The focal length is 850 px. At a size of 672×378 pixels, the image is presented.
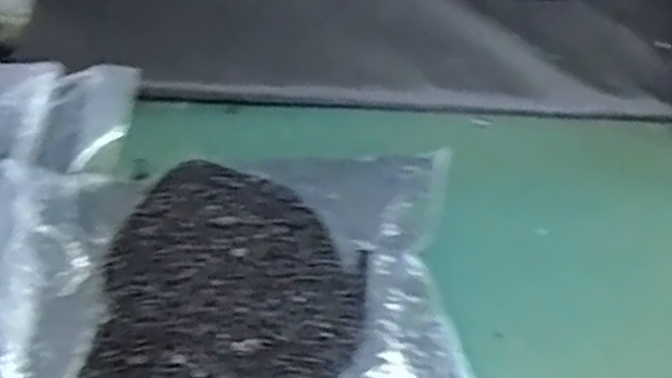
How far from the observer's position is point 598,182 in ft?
1.860

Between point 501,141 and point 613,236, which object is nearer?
point 613,236

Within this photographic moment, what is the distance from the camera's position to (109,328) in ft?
1.771

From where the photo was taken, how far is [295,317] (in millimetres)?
522

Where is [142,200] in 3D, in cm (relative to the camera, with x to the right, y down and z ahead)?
(-12.8, 0.9, 58.9)

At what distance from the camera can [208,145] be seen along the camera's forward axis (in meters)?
0.634

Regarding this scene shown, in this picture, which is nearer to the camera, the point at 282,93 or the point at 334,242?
the point at 334,242

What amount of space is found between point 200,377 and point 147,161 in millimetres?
183

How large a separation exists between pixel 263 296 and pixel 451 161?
162 millimetres

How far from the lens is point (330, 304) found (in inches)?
20.57

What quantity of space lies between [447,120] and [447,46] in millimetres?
62

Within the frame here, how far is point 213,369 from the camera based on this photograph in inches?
20.55

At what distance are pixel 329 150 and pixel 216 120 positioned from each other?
95 mm

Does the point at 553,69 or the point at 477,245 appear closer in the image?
the point at 477,245

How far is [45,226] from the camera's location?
1.852ft

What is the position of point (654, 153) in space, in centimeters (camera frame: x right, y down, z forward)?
(22.0, -2.5, 57.4)

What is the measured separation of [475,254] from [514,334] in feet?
0.189

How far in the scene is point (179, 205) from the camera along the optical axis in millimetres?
577

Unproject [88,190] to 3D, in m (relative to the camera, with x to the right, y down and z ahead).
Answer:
(-0.164, 0.002, 0.591)

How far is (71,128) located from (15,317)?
14.8 centimetres

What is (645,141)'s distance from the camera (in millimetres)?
581
